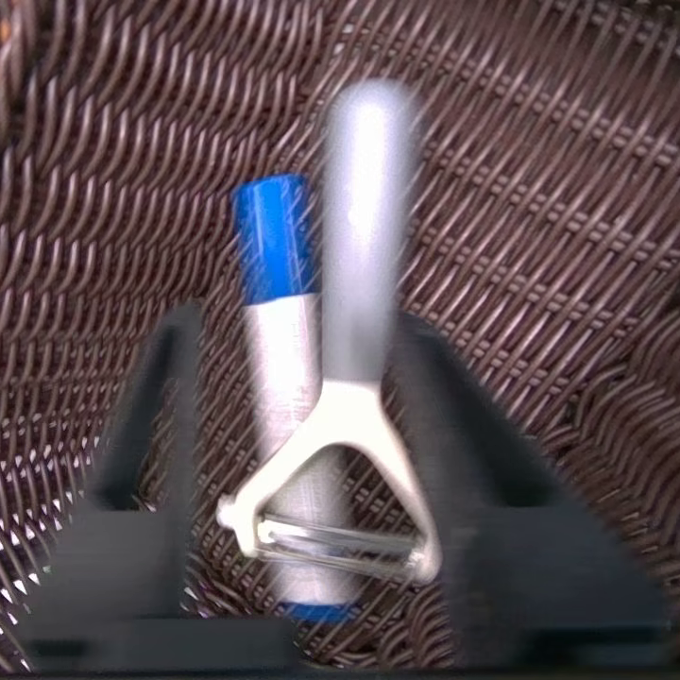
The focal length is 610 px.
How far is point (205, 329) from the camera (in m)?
0.24
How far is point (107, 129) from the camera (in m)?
0.17
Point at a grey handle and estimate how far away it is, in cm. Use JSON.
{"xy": [368, 143], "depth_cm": 17.5}
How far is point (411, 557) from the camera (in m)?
0.20
